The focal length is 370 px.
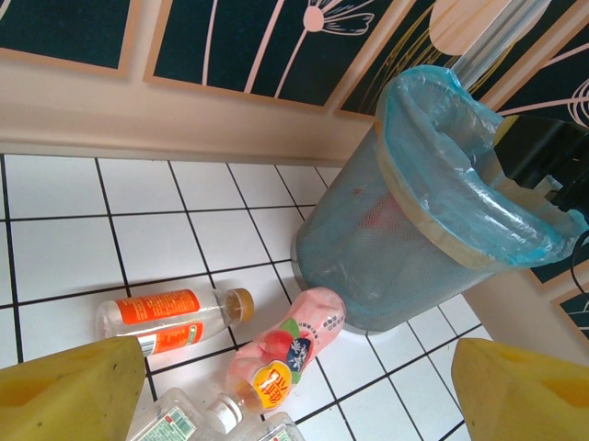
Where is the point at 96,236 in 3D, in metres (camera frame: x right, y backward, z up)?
(-0.229, -0.421, -0.016)

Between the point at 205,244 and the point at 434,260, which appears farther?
the point at 205,244

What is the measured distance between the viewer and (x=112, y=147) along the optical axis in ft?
1.730

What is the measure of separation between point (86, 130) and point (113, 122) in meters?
0.037

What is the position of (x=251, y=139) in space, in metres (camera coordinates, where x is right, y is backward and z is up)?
(-0.074, -0.655, 0.150)

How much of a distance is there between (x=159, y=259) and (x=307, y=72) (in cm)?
37.0

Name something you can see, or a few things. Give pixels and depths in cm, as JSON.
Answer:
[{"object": "low beige wall", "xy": [138, 111], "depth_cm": 50.9}, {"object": "round grey-blue bin", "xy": [414, 221], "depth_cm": 35.6}]

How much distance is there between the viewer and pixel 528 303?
0.682m

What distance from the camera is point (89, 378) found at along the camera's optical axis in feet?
0.233

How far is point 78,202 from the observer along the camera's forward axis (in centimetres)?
43.6

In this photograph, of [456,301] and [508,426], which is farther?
[456,301]

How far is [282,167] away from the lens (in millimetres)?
683

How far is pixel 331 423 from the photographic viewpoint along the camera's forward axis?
0.421 m

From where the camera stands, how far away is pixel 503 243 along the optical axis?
0.327 meters

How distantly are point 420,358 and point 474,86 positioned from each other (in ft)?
1.797

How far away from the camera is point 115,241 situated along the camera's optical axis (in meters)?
0.430

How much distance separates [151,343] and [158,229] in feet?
0.582
